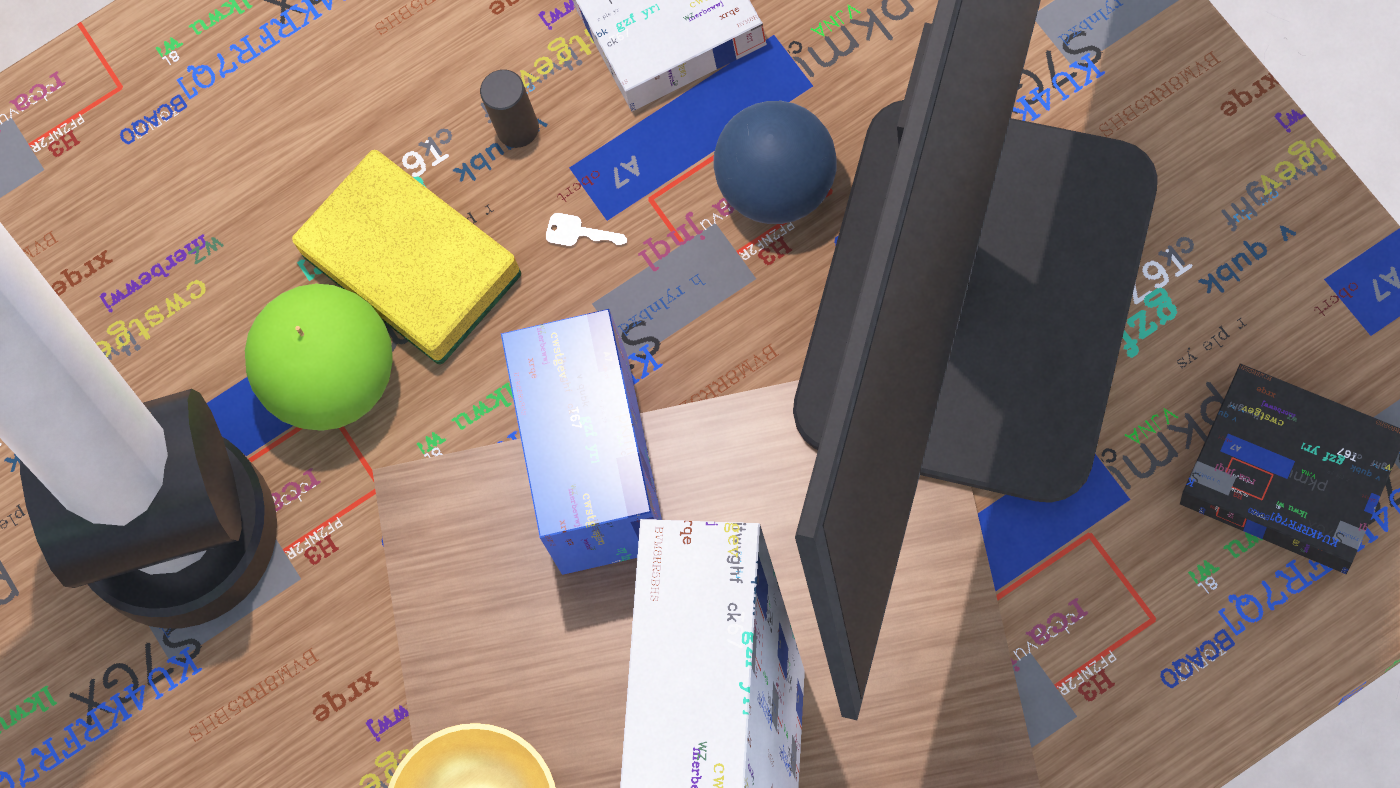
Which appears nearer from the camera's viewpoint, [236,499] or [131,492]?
[131,492]

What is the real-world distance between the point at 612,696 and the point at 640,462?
0.137 metres

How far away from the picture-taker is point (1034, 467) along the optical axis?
1429 mm

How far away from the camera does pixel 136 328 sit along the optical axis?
5.010ft

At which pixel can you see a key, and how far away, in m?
(575, 231), 1.514 m

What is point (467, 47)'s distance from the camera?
1.563 m

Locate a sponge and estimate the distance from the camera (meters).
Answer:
(407, 256), 1.494 meters

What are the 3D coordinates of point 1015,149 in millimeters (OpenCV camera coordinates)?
(182, -141, 1491)

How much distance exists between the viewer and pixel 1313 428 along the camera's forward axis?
1407 millimetres

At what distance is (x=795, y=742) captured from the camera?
1.367 metres

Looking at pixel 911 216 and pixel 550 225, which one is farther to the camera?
pixel 550 225

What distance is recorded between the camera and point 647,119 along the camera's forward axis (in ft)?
5.038

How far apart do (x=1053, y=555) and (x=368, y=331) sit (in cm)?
39.9

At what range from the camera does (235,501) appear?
1.421m

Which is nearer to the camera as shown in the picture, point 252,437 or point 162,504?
point 162,504

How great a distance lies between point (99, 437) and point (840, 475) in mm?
448

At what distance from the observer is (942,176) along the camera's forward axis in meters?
1.121

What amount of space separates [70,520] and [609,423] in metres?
0.287

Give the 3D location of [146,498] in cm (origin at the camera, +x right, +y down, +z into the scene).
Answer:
(-28.8, 5.4, 134.8)
